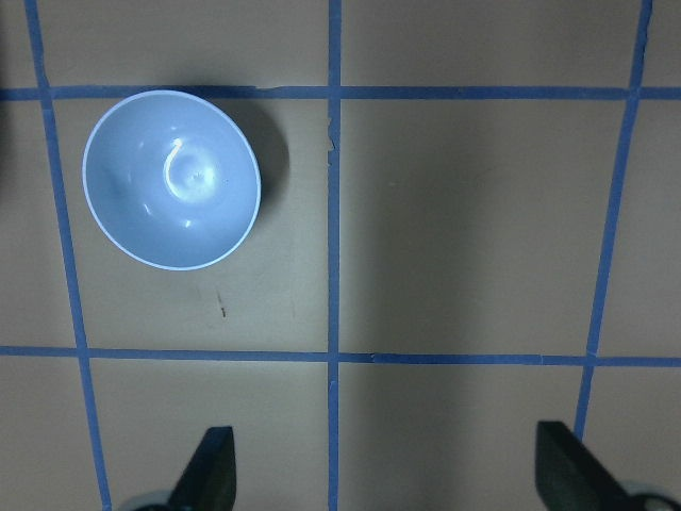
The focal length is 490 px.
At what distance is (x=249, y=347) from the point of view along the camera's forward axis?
0.469 m

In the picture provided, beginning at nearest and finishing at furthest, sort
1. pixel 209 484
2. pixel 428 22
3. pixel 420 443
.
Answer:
pixel 209 484
pixel 428 22
pixel 420 443

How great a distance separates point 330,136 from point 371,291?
142 mm

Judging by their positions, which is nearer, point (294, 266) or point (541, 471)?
point (541, 471)

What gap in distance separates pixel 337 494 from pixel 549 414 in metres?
0.229

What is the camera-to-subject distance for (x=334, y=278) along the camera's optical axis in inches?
17.62

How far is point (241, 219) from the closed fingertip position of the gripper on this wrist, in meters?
0.276

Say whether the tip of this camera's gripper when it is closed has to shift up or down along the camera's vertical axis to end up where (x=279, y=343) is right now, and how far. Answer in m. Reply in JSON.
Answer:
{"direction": "down", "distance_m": 0.026}

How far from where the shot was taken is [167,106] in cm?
37.8

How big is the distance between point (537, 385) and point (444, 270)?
5.88 inches

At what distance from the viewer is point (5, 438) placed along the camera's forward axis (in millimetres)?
504

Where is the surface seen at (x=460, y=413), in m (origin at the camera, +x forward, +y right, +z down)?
(0.481, 0.112, 0.155)

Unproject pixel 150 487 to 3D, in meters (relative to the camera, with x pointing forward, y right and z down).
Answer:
(0.515, -0.204, 0.244)

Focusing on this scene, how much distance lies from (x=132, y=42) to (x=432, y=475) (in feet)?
1.599

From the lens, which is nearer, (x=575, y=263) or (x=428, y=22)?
(x=428, y=22)

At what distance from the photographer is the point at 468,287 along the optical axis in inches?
17.54

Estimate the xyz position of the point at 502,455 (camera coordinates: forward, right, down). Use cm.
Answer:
(49.3, 15.8, 20.1)

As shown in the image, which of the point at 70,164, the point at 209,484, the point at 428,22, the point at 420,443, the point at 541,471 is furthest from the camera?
the point at 420,443

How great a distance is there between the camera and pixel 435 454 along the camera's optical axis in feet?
1.623

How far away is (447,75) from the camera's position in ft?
1.301

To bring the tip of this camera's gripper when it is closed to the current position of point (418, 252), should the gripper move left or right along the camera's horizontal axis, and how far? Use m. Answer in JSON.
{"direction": "right", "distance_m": 0.054}

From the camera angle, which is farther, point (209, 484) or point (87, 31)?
point (87, 31)

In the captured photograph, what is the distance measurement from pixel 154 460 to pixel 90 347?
0.136 m

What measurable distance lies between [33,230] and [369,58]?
33.5cm

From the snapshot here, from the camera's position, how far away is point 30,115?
0.417 m

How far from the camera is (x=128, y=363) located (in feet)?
1.564

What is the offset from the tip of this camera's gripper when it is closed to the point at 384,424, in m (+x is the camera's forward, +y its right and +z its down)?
(0.326, 0.027, 0.109)
